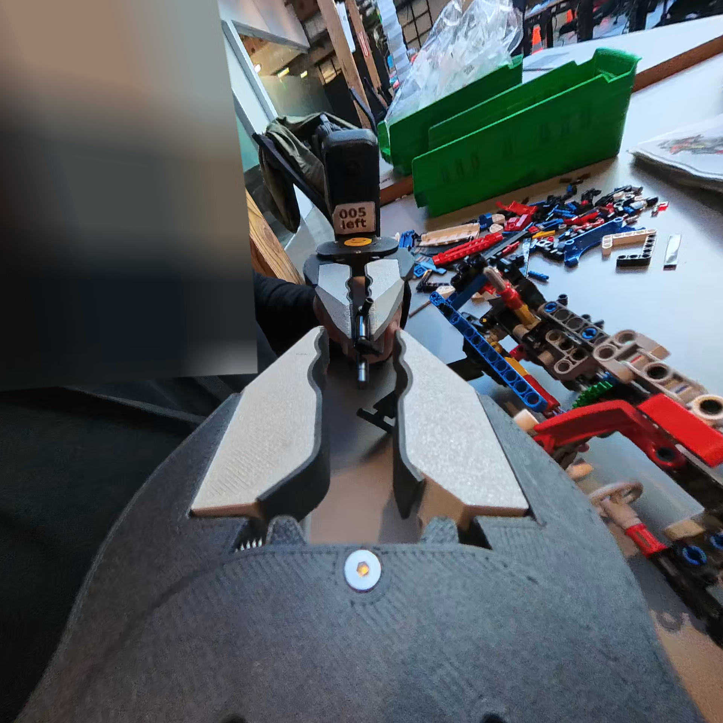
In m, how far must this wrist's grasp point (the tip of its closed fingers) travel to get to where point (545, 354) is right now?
0.095

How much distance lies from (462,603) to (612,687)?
0.019 metres

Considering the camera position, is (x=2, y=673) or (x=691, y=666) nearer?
(x=691, y=666)

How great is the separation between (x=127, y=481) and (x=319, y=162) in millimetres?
1198

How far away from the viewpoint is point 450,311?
0.185 metres

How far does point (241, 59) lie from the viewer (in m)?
3.984

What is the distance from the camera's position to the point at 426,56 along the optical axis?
1.980ft

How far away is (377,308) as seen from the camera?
184 millimetres

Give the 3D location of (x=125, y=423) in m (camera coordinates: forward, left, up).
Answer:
(0.210, 0.163, -0.043)

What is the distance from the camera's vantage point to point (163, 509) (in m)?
0.062

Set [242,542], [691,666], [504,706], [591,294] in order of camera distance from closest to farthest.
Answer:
1. [504,706]
2. [242,542]
3. [691,666]
4. [591,294]

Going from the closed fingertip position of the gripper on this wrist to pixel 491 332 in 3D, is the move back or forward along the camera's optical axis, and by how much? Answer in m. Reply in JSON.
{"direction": "forward", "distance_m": 0.049}

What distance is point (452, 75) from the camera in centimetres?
59.7

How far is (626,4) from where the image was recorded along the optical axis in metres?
2.741

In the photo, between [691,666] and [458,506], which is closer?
[458,506]

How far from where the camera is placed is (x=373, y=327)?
17.5 cm

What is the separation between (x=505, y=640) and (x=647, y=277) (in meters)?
0.327

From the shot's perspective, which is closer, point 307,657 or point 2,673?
point 307,657

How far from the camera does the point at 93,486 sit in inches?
7.13

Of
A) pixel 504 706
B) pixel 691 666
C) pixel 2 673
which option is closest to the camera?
pixel 504 706

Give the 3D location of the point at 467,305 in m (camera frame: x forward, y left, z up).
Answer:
(0.333, -0.116, 0.061)

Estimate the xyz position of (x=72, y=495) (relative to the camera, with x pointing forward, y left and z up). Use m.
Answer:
(0.173, 0.165, -0.076)

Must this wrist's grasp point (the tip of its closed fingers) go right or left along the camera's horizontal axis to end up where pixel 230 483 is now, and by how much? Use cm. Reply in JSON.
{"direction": "left", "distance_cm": 2.9}

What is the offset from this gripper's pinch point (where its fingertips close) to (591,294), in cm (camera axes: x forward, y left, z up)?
(11.6, -20.4, 4.5)

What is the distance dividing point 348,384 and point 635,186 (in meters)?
0.404

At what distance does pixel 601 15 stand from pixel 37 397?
5159mm

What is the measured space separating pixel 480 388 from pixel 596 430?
12.2 centimetres
